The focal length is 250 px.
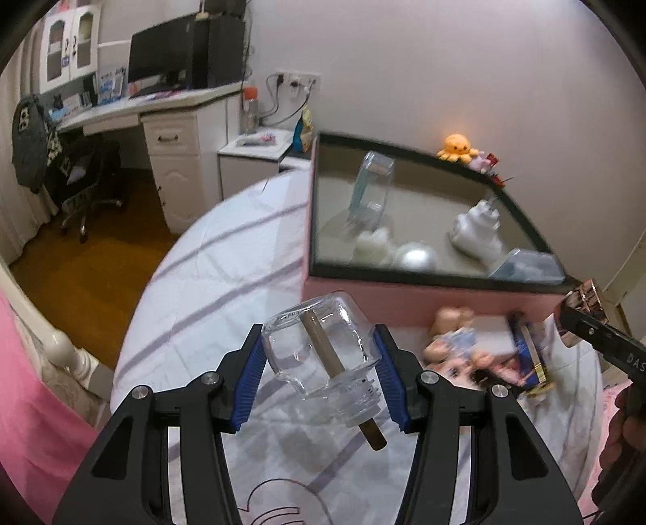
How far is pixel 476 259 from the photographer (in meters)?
0.24

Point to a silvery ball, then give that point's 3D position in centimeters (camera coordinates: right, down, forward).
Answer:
(418, 257), at (7.0, -0.6, 16.2)

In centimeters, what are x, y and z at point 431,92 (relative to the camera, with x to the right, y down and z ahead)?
(57.3, -87.4, 93.4)

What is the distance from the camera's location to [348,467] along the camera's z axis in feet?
0.34

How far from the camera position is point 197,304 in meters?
0.16

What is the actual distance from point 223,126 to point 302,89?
1.477 feet

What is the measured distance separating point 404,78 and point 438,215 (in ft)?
3.61

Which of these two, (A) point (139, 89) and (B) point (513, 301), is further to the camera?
(A) point (139, 89)

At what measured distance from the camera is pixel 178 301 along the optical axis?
6.34 inches

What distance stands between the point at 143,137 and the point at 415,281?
2020mm

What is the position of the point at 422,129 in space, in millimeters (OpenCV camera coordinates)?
(553, -721, 1089)

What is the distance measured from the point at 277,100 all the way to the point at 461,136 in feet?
3.15

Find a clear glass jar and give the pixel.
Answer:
(323,347)

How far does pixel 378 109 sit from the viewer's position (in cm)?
106.8

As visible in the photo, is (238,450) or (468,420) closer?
(468,420)

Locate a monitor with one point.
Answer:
(162, 53)

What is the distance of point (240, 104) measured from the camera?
3.323ft

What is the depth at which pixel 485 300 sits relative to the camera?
0.15m

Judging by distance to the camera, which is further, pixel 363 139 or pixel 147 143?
pixel 147 143

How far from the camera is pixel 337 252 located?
21.6 cm
